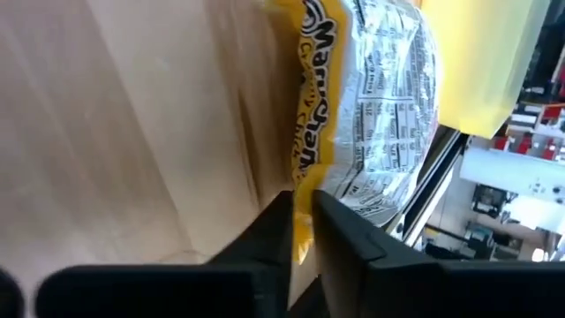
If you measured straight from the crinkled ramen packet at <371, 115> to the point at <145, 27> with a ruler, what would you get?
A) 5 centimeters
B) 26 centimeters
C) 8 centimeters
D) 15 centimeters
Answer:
C) 8 centimeters
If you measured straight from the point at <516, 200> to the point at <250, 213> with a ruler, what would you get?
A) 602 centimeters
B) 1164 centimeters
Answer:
A) 602 centimeters
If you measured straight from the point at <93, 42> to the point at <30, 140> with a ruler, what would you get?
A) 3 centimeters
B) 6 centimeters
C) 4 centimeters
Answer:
A) 3 centimeters
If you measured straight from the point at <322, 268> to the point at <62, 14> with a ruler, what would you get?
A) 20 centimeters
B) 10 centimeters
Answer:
B) 10 centimeters
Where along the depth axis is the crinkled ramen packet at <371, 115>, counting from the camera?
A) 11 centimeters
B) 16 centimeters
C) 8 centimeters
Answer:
A) 11 centimeters
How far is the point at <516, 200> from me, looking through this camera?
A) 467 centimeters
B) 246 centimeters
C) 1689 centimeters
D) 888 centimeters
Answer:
A) 467 centimeters
